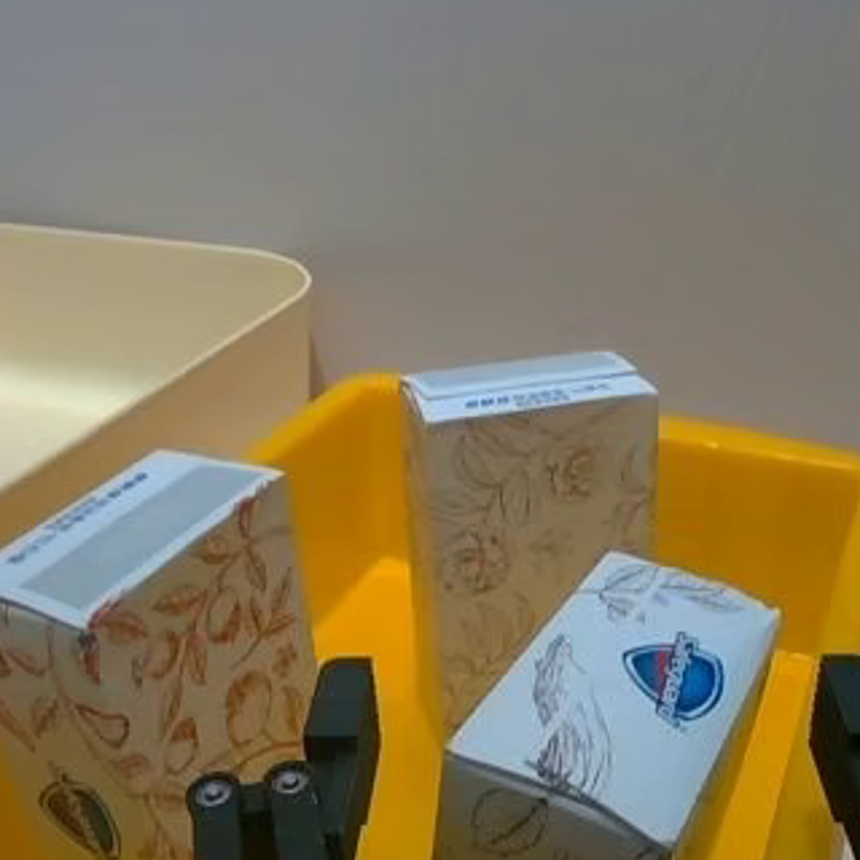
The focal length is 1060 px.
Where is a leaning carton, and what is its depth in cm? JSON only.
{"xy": [608, 713], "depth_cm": 15.6}
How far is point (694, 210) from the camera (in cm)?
37.5
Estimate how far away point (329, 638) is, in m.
0.342
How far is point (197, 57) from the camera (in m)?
0.420
